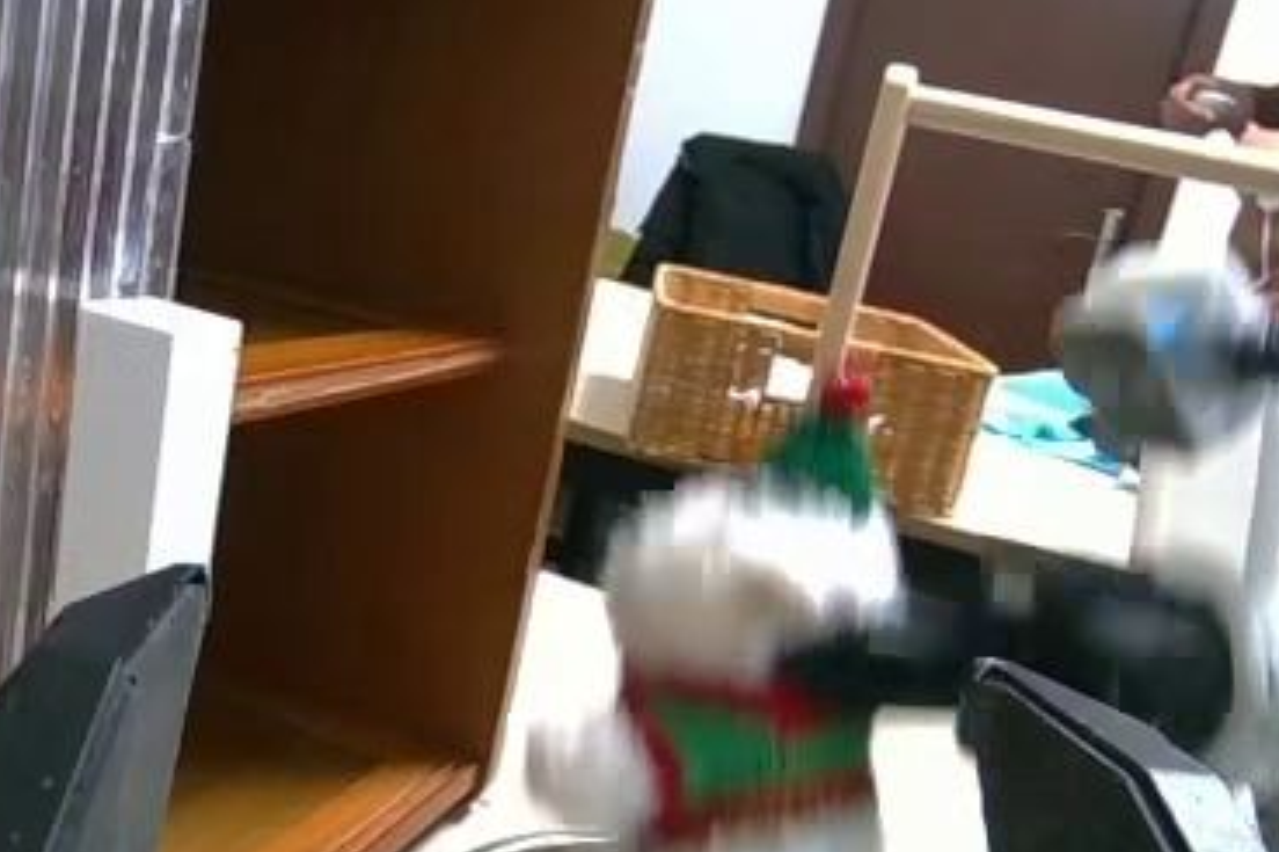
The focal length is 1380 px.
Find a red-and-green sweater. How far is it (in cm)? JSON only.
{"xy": [752, 756], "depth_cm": 30.3}
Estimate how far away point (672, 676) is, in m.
0.305
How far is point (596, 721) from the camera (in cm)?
32.6
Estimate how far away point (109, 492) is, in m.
0.235
